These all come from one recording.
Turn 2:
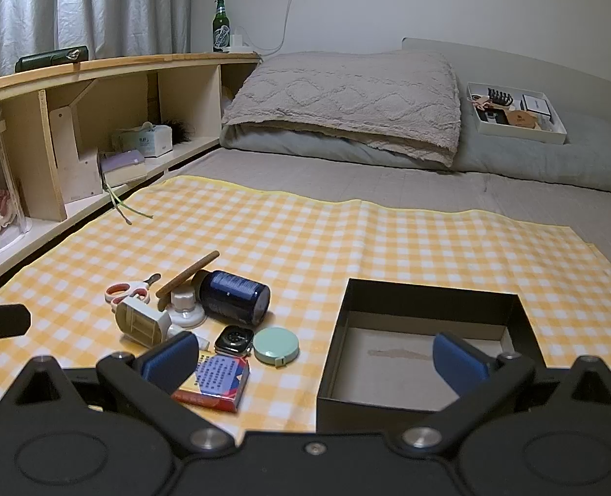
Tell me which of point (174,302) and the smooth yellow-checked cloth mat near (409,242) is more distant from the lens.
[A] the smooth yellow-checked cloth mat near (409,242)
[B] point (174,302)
A
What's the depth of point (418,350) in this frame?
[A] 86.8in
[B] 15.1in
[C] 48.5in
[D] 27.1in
B
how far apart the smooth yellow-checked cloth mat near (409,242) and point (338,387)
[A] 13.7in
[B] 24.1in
A
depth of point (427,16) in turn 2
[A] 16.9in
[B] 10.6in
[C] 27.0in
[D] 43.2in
D
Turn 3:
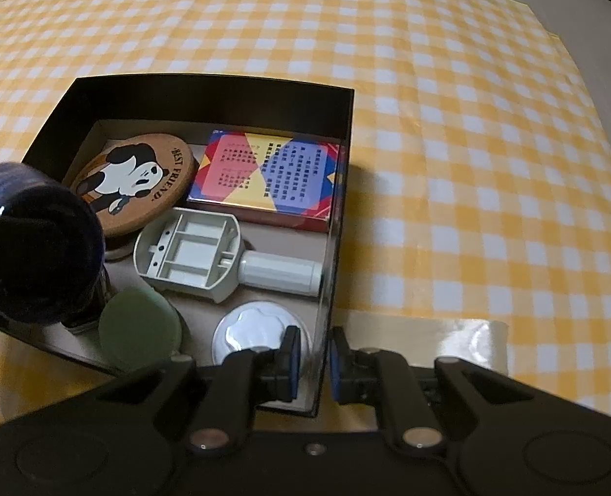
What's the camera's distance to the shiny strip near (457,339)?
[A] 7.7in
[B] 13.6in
A
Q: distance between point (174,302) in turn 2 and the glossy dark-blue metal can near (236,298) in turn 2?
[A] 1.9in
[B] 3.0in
B
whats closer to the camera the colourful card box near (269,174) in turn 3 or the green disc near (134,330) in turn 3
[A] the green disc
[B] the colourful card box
A
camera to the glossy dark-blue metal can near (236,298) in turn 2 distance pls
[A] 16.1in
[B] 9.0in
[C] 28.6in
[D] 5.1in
A
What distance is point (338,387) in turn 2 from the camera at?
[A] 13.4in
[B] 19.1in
A
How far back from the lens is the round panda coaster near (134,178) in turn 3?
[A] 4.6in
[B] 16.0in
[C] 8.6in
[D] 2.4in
C
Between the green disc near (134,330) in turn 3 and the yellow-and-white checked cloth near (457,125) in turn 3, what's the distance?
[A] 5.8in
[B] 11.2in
B
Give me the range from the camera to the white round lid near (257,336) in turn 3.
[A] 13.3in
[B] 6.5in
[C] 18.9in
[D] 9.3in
B
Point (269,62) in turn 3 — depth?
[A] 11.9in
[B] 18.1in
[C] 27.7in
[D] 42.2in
A
